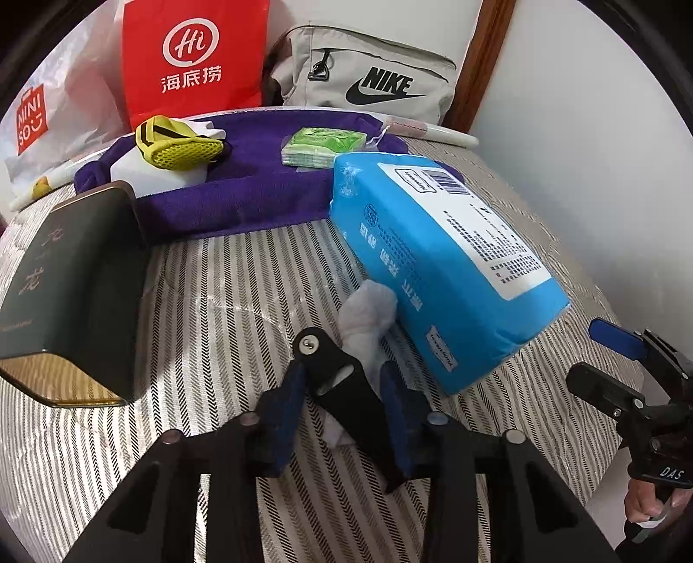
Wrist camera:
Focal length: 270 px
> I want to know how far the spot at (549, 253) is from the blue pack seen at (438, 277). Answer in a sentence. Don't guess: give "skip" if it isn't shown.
From the spot at (549, 253) to the blue pack seen at (438, 277) it is 27.7 cm.
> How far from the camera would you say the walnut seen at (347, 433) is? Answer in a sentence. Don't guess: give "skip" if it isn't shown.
skip
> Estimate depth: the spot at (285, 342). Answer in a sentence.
The range from the camera to the spot at (285, 342) is 13.8 cm.
